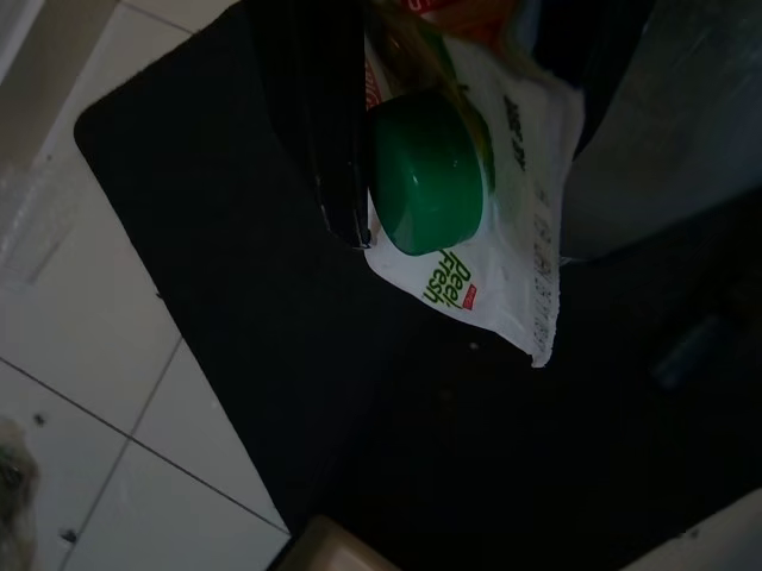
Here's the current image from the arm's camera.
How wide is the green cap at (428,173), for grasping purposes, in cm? 2.0 centimeters
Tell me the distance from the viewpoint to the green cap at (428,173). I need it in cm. 7.2 centimeters
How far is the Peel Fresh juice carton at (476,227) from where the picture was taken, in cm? 8.3 centimeters
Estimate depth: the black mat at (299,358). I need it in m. 0.679 meters
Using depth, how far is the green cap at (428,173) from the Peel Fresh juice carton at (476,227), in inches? 0.6 inches
